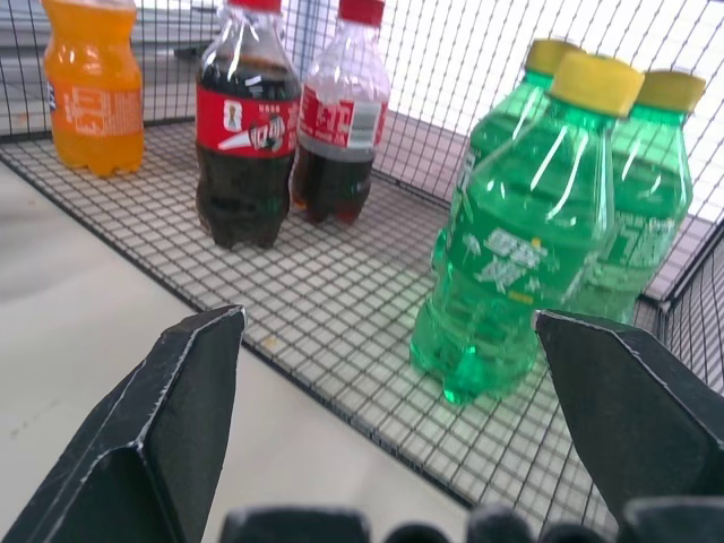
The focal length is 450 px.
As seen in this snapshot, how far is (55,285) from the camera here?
0.809ft

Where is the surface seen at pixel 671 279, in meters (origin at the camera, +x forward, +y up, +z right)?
(0.355, -0.007, 0.254)

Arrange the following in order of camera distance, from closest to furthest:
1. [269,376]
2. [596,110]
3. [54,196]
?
[596,110]
[269,376]
[54,196]

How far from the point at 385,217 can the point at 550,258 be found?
240 mm

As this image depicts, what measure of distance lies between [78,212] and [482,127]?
27.5 cm

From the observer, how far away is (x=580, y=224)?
0.17 meters

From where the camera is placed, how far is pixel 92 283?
255mm

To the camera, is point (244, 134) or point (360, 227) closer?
point (244, 134)

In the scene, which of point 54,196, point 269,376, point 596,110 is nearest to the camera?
point 596,110

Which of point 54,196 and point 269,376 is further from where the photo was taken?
point 54,196

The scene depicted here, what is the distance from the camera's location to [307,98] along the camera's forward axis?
31.3 cm

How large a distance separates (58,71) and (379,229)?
26.0 cm

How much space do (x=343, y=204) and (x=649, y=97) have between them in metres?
0.21

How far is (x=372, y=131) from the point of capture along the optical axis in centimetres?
32.8

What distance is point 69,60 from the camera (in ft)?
0.99

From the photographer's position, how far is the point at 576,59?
15.5 centimetres

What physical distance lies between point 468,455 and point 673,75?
0.672 feet

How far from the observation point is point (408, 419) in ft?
0.73

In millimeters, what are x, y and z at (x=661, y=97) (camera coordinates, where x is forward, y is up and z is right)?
(212, 83, 147)

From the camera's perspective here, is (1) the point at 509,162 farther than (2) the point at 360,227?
No

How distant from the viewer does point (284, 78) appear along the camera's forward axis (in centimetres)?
26.3

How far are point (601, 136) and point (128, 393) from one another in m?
0.17

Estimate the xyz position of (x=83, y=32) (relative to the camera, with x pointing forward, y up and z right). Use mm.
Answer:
(297, 161, -184)
